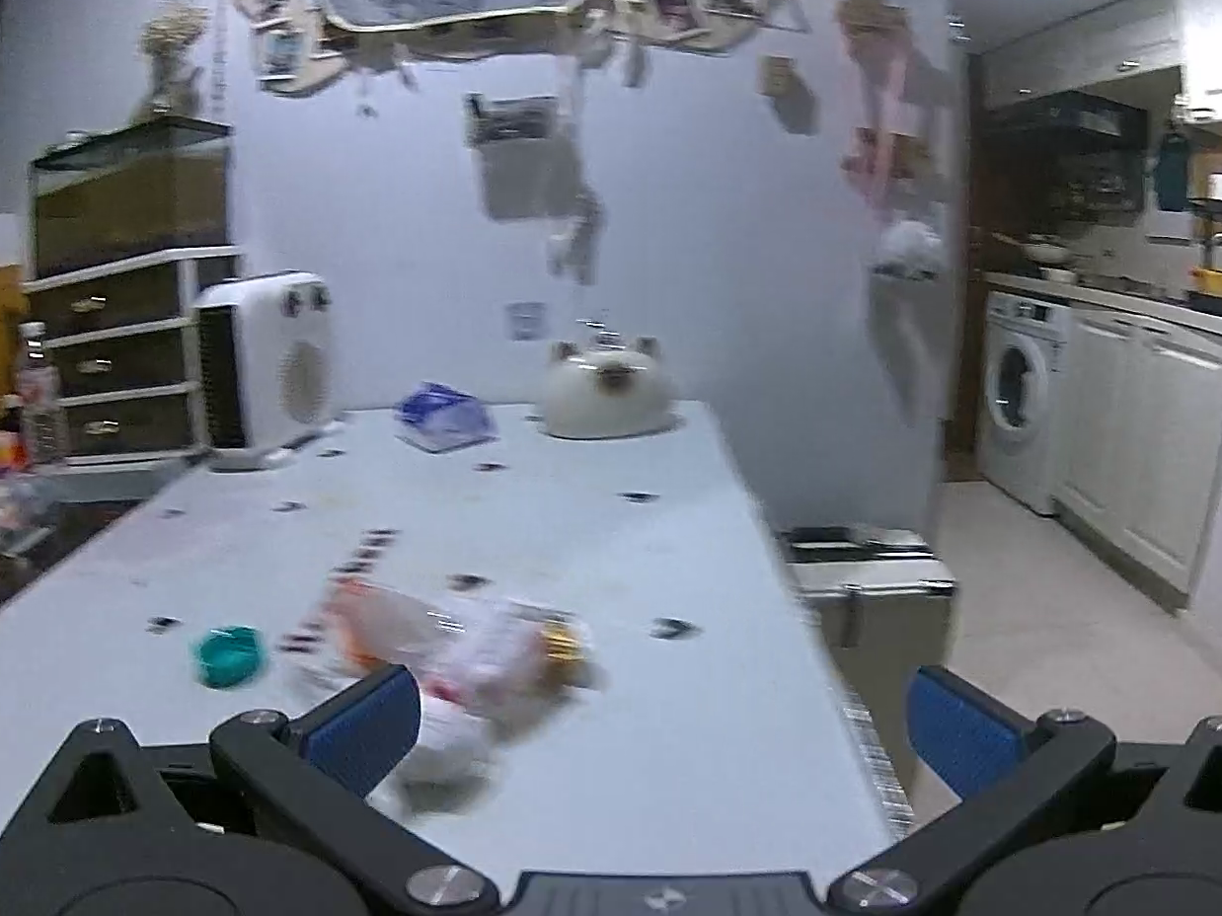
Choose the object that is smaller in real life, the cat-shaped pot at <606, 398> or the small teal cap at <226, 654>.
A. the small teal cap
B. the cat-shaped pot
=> A
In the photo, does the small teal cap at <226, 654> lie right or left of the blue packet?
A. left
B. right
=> A
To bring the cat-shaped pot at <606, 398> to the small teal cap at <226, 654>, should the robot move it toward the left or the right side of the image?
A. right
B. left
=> B
